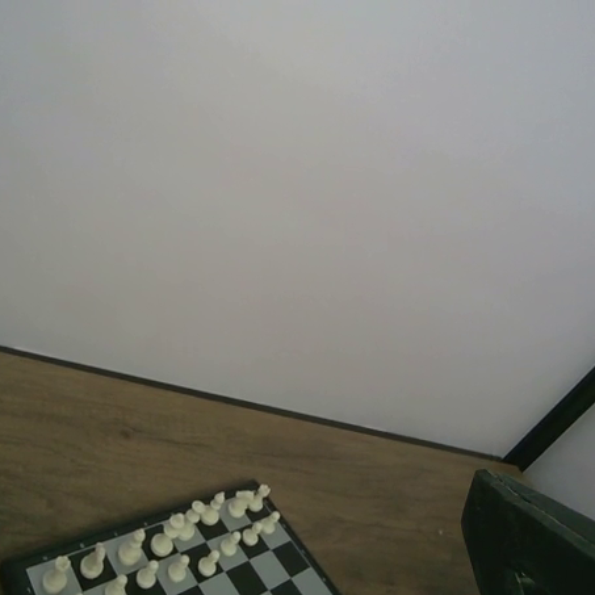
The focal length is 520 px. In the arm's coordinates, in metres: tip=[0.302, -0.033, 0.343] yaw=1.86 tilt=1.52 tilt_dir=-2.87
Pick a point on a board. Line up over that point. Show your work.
Board: pixel (267, 587)
Spot straight below the gripper: below the picture
Error right in the picture: about 0.180 m
Error up in the picture: about 0.229 m
Picture right, in the arm's axes = (cos(yaw), sin(yaw)) = (cos(1.86), sin(1.86)) = (-0.285, 0.958)
Picture up, in the arm's axes = (-sin(yaw), cos(yaw)) = (-0.958, -0.285)
Move = error right * picture right + error up * picture up = 0.180 * (-0.285, 0.958) + 0.229 * (-0.958, -0.285) = (-0.271, 0.107) m
New position = tip + move = (0.302, -0.033) + (-0.271, 0.107) = (0.031, 0.074) m
Length of the move = sqrt((-0.271)^2 + 0.107^2) = 0.291 m
Lined up already (within 0.02 m)? 0.291 >= 0.02, so no
